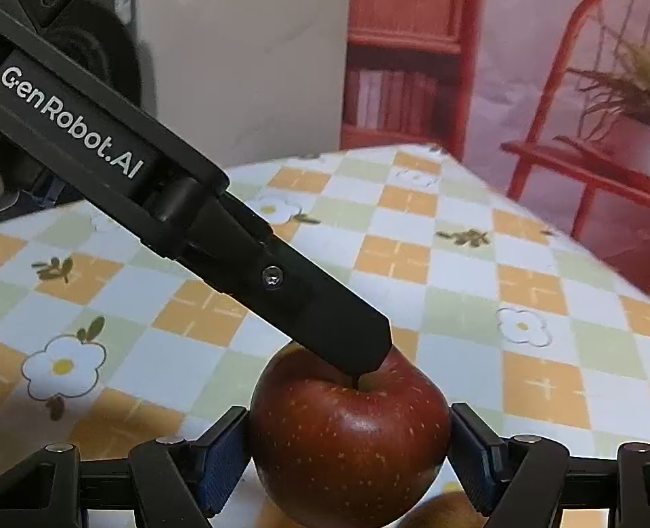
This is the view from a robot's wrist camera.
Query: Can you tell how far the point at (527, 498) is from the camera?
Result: 2.7 in
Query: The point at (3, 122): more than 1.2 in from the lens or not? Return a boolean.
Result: true
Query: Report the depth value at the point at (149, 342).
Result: 11.7 in
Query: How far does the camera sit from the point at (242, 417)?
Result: 4.9 in
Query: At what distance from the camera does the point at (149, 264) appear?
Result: 14.5 in
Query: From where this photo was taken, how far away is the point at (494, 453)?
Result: 3.8 in
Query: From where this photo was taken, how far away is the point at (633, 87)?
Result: 26.0 in
